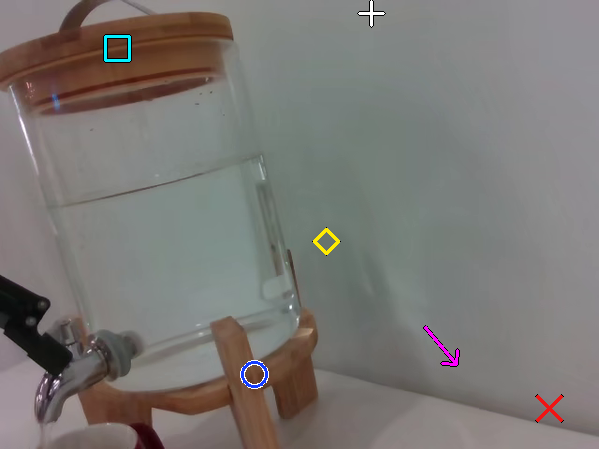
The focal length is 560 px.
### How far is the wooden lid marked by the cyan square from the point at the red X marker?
0.376 m

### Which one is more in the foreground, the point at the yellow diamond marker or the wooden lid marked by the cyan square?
The wooden lid marked by the cyan square

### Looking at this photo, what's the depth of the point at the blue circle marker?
0.331 m

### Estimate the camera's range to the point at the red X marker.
0.415 m

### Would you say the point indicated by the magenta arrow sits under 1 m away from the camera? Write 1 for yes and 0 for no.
1

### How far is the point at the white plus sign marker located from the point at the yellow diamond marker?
0.202 m

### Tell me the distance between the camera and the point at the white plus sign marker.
0.419 m

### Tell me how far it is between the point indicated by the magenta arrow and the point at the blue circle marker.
0.202 m

